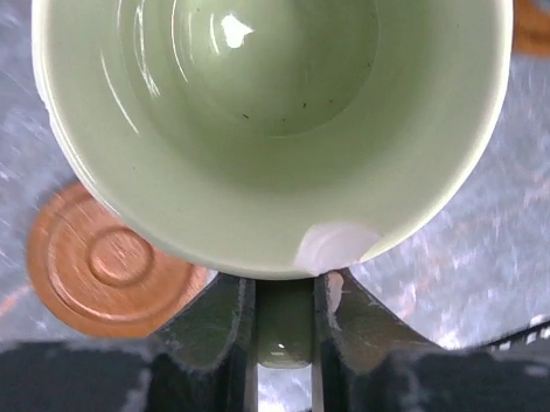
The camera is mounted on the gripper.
Pixel 172,138 is how far from the camera in millimetres?
Answer:
Estimated at 126 mm.
Where along the depth axis is pixel 522,225, counting from the camera in millimetres?
Answer:
The depth is 341 mm.
Identify whichever of pixel 46,57 and pixel 92,277 lies farther from the camera.
Answer:
Pixel 92,277 is more distant.
Camera-wise, pixel 106,250 or pixel 203,152, which is closer?
Answer:
Pixel 203,152.
what depth is pixel 468,314 at
Report lengths in millimetres.
Answer:
Close to 358 mm.
Measure how far pixel 522,225 and pixel 172,138 are from each other. Report lengths in millimetres.
Answer:
My estimate is 293 mm.
